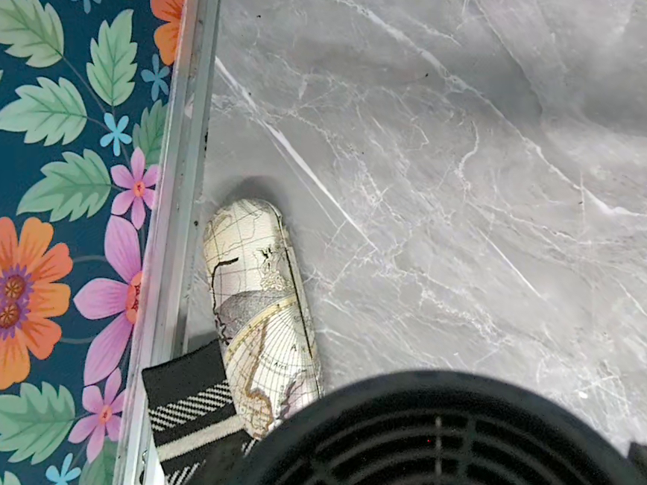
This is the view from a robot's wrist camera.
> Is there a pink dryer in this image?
No.
